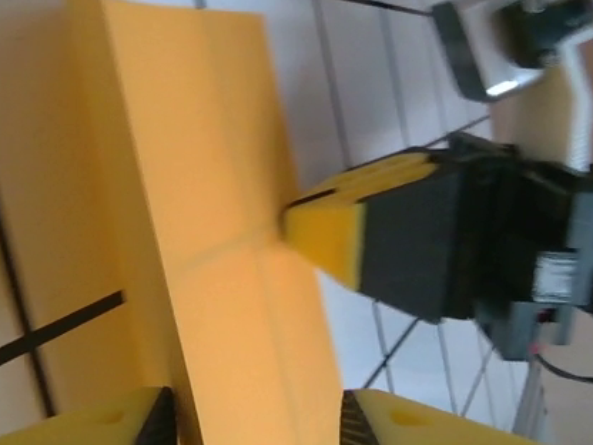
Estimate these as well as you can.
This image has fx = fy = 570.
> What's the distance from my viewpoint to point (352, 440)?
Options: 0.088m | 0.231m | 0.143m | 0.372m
0.088m
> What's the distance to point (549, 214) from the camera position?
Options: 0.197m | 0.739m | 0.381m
0.197m
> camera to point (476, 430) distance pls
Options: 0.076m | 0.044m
0.076m
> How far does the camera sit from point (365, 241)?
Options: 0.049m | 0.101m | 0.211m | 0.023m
0.211m
